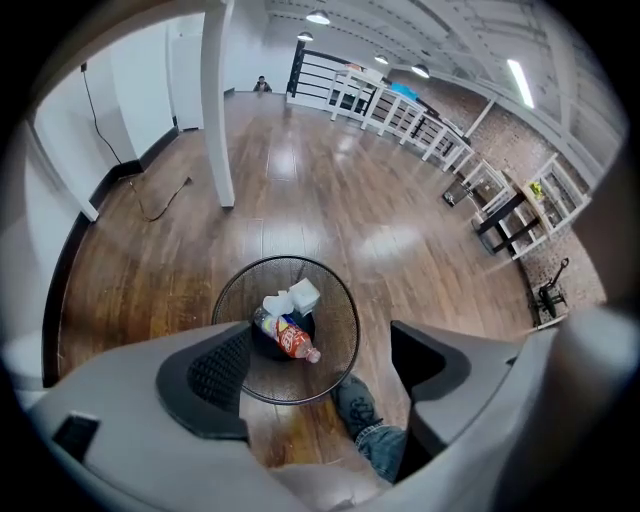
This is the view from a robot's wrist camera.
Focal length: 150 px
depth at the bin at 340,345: 18 in.
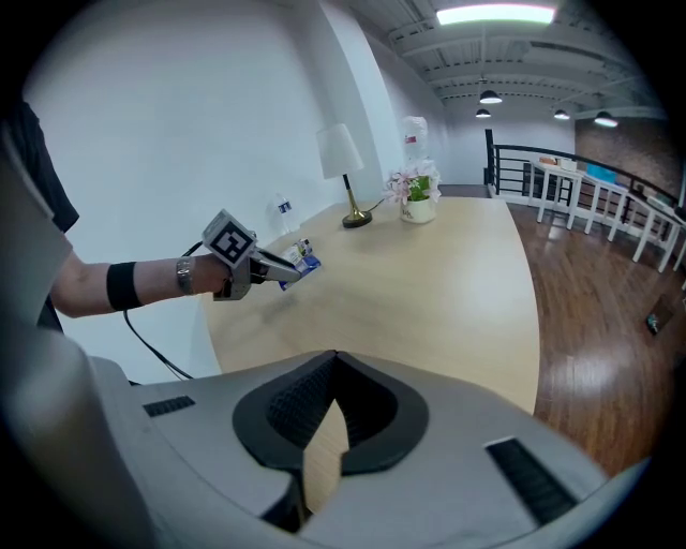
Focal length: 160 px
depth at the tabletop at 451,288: 11 in.
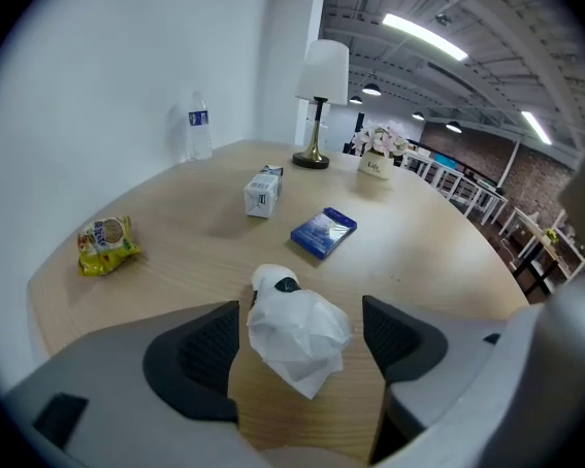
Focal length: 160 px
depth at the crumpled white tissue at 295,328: 3 in.
